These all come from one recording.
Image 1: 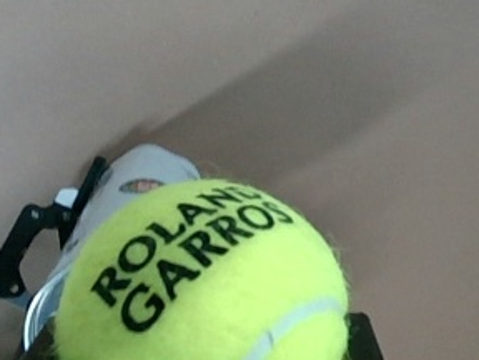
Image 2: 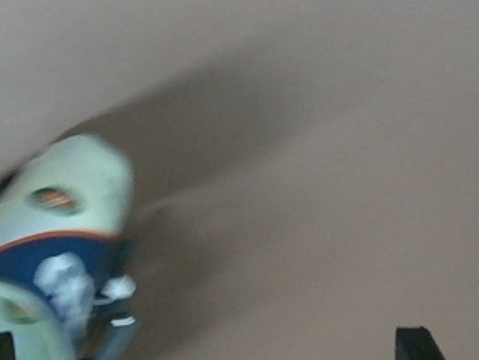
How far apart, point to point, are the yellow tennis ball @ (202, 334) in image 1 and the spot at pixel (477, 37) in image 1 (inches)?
14.8 inches
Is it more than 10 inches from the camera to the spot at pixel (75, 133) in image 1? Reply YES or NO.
YES
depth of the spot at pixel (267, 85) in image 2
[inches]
18.0 inches
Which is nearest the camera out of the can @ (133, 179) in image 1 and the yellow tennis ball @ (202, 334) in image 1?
the yellow tennis ball
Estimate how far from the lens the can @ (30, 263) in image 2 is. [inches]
12.4 inches
